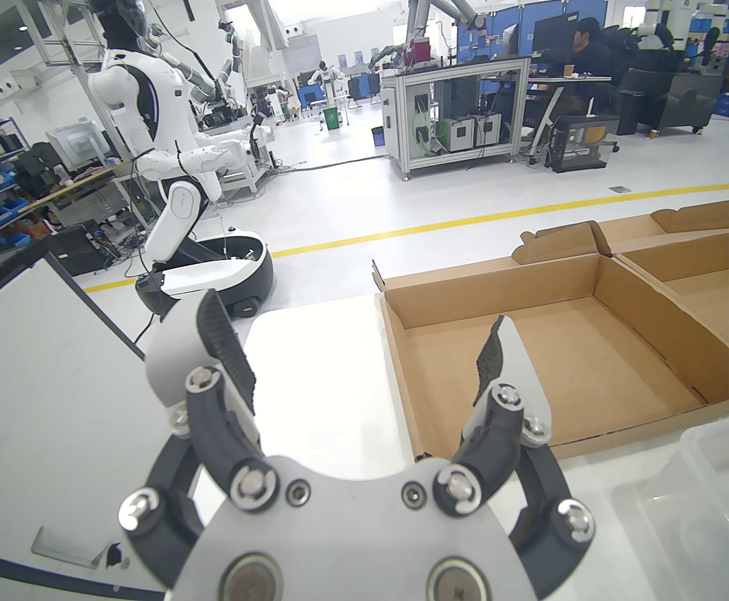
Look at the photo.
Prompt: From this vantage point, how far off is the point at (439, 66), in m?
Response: roughly 2.393 metres

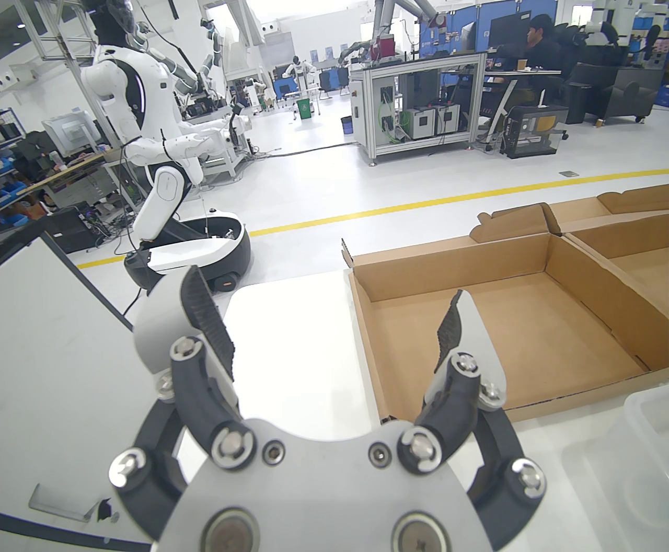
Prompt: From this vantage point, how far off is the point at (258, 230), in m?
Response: roughly 2.126 metres

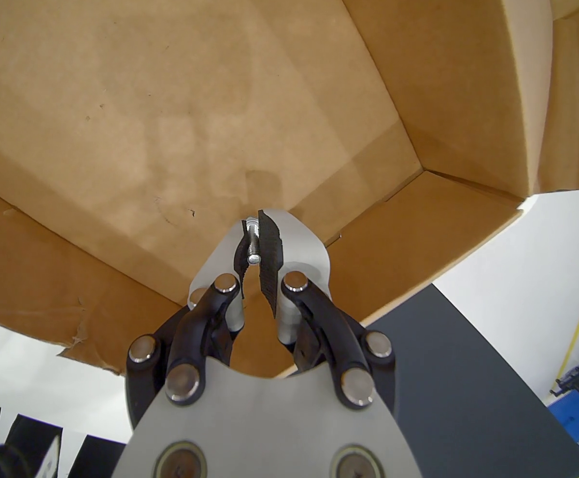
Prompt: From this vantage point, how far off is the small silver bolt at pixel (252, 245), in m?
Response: roughly 0.124 metres

